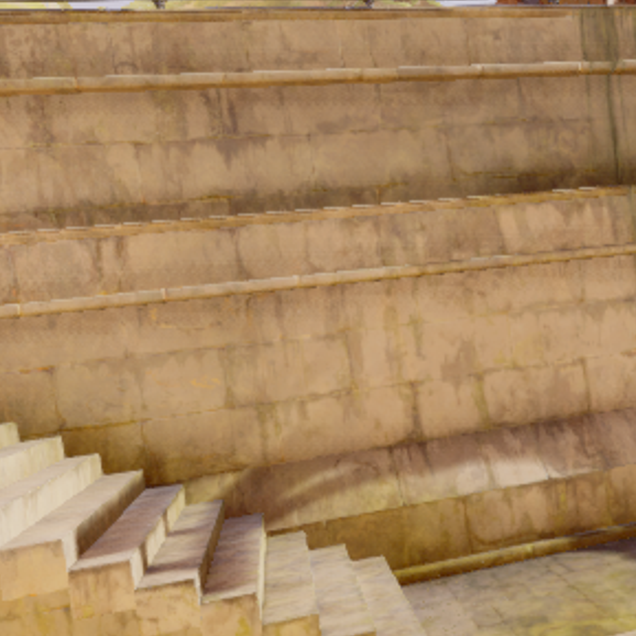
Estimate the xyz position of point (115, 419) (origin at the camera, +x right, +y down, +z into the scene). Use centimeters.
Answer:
(-184, 99, 717)

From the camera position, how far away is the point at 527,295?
745cm

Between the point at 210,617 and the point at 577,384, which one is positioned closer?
the point at 210,617

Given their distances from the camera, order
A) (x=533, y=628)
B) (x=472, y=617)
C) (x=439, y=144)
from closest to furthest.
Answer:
(x=533, y=628) < (x=472, y=617) < (x=439, y=144)

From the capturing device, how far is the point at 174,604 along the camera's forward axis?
453 centimetres

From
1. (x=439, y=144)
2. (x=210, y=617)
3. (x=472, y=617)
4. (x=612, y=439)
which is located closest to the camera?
(x=210, y=617)

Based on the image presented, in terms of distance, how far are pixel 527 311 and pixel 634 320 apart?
1.31 meters

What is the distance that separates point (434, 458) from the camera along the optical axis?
7163 mm

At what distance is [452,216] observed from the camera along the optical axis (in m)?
7.45

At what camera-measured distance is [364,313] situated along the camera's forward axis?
7.35 metres

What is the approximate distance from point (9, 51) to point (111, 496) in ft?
14.5

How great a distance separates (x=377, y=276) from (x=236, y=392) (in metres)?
1.83

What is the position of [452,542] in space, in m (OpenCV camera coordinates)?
(1.38, 2.26, 6.85)

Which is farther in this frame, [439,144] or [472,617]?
[439,144]

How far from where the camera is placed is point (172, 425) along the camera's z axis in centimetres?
719

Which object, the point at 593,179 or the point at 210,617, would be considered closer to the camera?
the point at 210,617

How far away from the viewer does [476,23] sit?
7786mm

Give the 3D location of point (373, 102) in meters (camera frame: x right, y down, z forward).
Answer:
(0.66, -2.29, 7.68)

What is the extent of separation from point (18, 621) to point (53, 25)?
5564 millimetres

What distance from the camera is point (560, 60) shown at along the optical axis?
25.7 feet

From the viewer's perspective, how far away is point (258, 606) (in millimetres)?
4550

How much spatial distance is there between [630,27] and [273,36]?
409cm

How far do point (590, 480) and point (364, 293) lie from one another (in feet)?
10.2
